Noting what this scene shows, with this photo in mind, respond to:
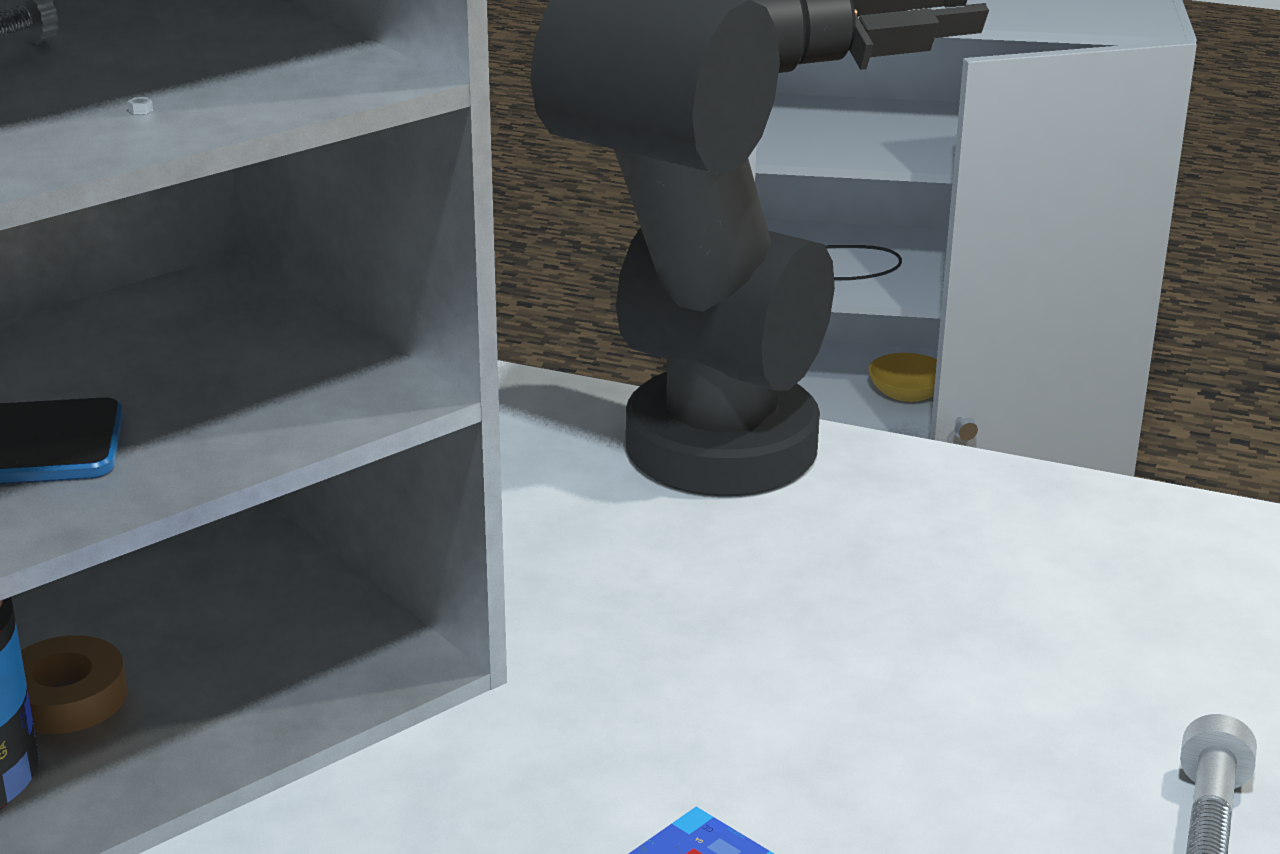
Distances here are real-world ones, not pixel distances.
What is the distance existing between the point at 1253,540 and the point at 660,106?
48.2 centimetres

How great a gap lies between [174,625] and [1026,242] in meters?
1.371

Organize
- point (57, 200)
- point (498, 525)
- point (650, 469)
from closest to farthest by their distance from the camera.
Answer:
point (57, 200) < point (498, 525) < point (650, 469)

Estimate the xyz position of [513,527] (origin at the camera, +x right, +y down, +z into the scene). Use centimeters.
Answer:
(-8.1, 6.4, 129.0)

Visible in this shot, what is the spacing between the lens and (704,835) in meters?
1.001

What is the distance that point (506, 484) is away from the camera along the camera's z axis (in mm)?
1337

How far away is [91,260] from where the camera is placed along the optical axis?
3.776ft

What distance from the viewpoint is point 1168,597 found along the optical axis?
4.020 ft

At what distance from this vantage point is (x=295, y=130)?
2.994 feet

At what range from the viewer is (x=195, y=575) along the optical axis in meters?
1.218

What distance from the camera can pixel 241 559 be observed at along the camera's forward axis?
123.4cm

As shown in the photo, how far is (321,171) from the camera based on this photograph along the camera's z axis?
1.106 metres

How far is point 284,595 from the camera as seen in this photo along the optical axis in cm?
120.0

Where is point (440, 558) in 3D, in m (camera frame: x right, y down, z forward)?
(-0.112, 0.074, 1.137)

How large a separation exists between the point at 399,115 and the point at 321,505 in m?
0.357

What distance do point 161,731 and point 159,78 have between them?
0.351 metres

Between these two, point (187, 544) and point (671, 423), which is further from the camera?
point (671, 423)

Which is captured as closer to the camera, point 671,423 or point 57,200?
point 57,200

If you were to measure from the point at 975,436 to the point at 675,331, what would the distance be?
1.178m

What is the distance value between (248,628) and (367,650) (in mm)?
74

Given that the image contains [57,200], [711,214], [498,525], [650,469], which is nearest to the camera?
[57,200]

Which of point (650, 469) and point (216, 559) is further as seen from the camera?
point (650, 469)

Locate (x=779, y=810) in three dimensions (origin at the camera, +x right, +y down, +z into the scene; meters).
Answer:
(0.072, 0.199, 1.049)
